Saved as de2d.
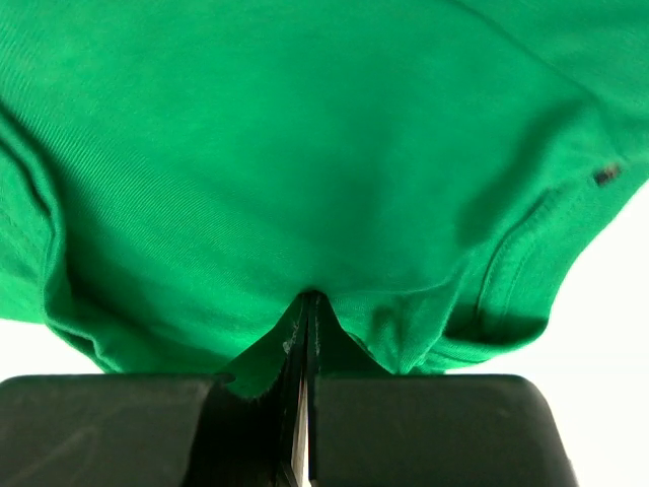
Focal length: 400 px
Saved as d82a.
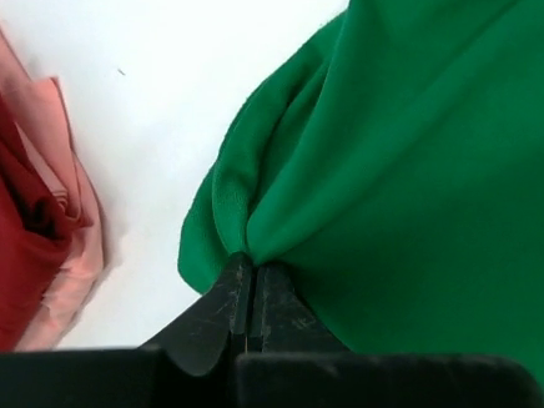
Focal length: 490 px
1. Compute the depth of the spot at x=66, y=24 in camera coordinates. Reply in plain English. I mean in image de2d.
From the look of it, the spot at x=66, y=24 is 8.7 cm from the camera.
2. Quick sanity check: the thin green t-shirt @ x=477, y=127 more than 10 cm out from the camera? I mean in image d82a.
yes
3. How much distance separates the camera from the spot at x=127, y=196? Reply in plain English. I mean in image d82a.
The spot at x=127, y=196 sits 34.0 cm from the camera.
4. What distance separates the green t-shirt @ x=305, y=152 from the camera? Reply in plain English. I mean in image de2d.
From the lens, the green t-shirt @ x=305, y=152 is about 10.9 cm away.
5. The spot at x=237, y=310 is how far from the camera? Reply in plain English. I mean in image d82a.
The camera sees the spot at x=237, y=310 at a depth of 9.7 cm.
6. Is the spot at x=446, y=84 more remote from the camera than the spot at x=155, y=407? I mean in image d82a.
yes
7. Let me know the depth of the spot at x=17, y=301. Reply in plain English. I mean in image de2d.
The distance from the camera to the spot at x=17, y=301 is 14.5 cm.
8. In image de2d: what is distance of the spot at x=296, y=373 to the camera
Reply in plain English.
From the look of it, the spot at x=296, y=373 is 7.5 cm from the camera.
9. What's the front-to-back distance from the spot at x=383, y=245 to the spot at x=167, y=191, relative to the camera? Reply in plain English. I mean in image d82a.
Behind the spot at x=383, y=245, at a greater camera distance, sits the spot at x=167, y=191, by 16.3 cm.
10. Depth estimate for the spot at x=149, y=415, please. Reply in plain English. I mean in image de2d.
In camera coordinates, the spot at x=149, y=415 has a depth of 3.2 cm.
